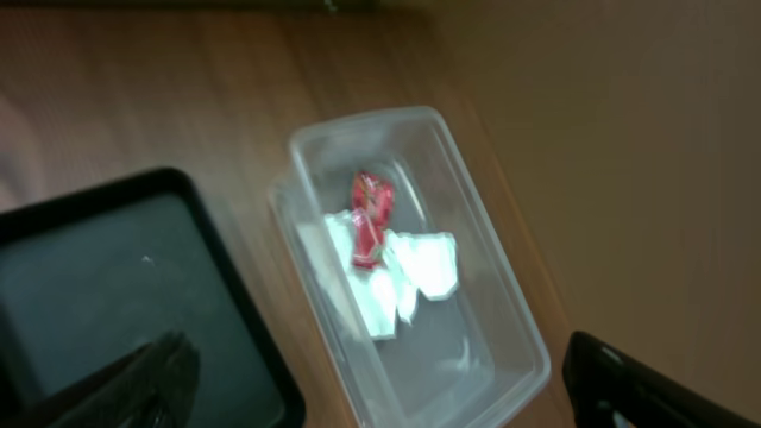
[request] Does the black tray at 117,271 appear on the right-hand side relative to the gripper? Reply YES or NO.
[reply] NO
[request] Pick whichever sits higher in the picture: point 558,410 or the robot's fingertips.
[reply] the robot's fingertips
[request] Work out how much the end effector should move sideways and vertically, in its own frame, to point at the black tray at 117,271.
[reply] 0.236 metres to the left and 0.125 metres down
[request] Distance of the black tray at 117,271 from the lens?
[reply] 0.343 metres
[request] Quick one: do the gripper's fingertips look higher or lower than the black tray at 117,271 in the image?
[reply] lower
